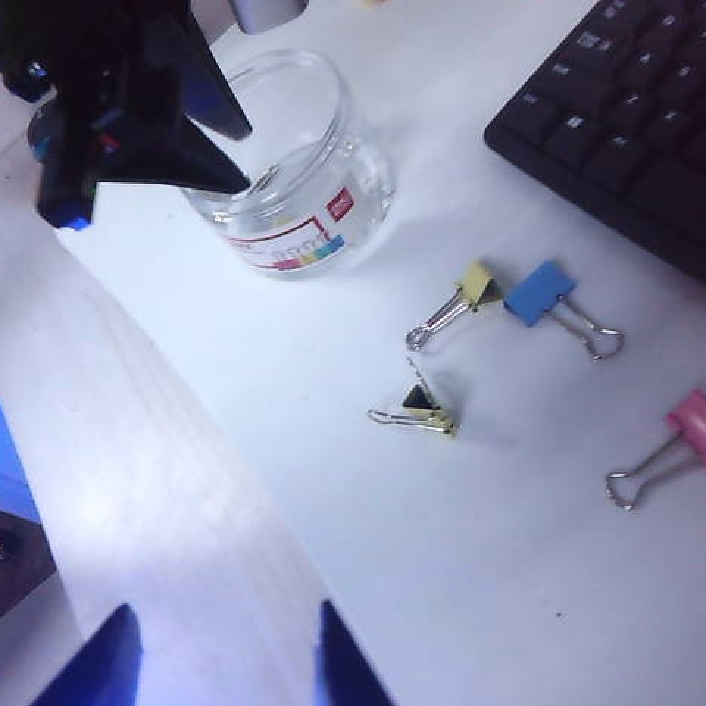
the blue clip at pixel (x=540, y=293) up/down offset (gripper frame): down by 0.047 m
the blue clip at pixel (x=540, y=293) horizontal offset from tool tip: right by 0.110 m
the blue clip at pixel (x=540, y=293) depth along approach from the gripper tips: 0.197 m
